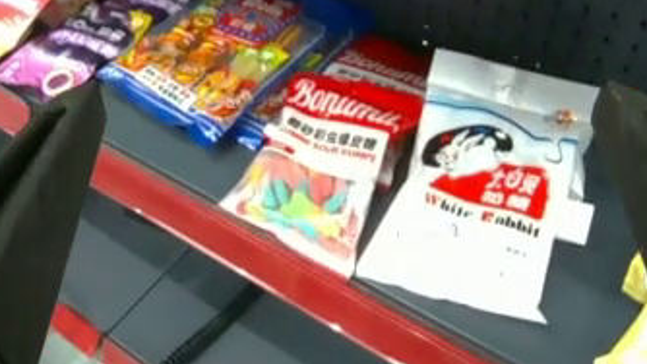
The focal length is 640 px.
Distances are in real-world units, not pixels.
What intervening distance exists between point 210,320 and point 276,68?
1.484 ft

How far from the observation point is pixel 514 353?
1.548 ft

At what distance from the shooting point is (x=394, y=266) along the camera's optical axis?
50.4 centimetres

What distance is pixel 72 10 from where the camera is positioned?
2.415 ft

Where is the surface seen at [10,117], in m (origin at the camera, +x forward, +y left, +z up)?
(0.657, 0.329, 0.068)

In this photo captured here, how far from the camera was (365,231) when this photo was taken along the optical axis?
52.9cm

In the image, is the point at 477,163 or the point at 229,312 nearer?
the point at 477,163

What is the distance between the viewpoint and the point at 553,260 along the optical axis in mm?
519

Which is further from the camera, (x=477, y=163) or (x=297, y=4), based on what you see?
(x=297, y=4)

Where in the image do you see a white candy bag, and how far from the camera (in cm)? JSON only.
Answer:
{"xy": [483, 182], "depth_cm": 51.7}

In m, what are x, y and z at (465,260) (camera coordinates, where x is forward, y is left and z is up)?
(0.495, -0.109, -0.059)

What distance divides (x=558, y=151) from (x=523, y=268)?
104 mm

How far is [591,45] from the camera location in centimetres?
59.8

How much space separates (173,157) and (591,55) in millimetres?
406

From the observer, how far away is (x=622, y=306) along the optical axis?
49.5 centimetres

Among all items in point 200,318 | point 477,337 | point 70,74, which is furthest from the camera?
point 200,318

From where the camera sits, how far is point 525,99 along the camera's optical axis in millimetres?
561

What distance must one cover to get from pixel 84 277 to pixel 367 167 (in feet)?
2.070
